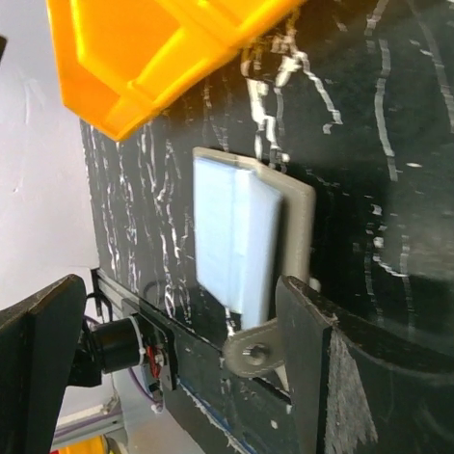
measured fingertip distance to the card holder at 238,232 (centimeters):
11.5
